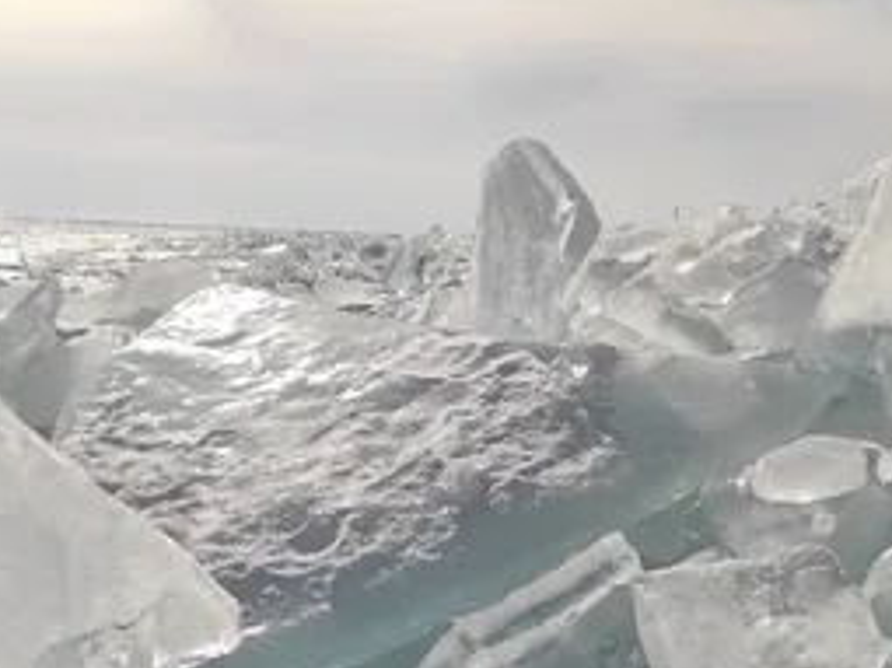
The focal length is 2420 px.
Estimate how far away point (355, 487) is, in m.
3.63
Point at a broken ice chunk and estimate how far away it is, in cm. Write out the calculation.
Location: (393, 463)
Edge pixels: (85, 470), (799, 428)
Size in the image = √((799 − 85)² + (470 − 428)²) = 715 px
Real size ≈ 110.0 cm
Depth = focal length × real size / size in the image = 2420 × 110.0 / 715 = 372.3 cm
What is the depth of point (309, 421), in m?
3.82
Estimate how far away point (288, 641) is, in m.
3.38
